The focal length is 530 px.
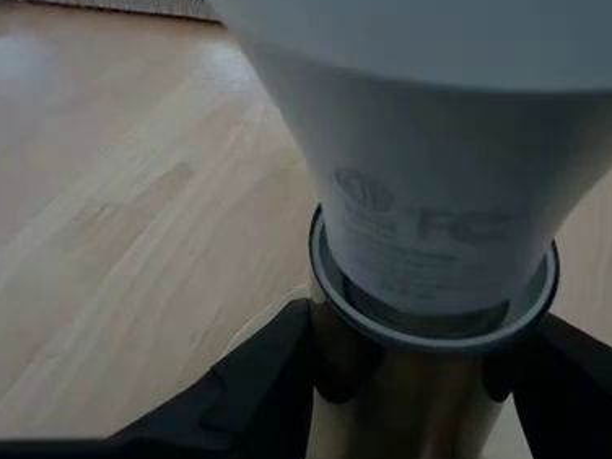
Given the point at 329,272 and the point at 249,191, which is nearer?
the point at 329,272

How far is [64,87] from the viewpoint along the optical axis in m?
0.28

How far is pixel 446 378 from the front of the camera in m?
0.08

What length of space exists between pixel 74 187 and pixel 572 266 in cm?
19.3

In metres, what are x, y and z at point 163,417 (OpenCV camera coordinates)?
(-0.016, 0.022, 0.063)

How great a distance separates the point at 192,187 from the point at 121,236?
0.03m

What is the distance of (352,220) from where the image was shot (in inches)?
2.36

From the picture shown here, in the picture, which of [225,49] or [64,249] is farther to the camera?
[225,49]

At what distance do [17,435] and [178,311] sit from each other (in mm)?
53

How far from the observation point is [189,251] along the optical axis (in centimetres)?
19.4

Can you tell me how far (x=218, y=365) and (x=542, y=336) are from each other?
0.05 meters

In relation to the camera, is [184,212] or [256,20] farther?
[184,212]

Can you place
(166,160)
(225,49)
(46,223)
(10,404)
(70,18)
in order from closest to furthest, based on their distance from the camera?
1. (10,404)
2. (46,223)
3. (166,160)
4. (225,49)
5. (70,18)

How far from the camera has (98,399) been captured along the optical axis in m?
0.15

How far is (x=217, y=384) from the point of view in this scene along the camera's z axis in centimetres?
7.1

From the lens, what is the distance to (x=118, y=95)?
27.2 cm

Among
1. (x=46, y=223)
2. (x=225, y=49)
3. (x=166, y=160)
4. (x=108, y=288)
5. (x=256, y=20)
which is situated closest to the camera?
(x=256, y=20)

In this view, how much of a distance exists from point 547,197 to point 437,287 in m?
0.02

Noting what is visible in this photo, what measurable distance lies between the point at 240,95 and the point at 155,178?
0.07 m

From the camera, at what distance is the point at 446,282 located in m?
0.06

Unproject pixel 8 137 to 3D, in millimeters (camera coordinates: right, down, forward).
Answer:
(-132, -41, 250)

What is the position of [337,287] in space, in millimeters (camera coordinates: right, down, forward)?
(5, 8, 77)

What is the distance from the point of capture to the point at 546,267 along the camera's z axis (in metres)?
0.08
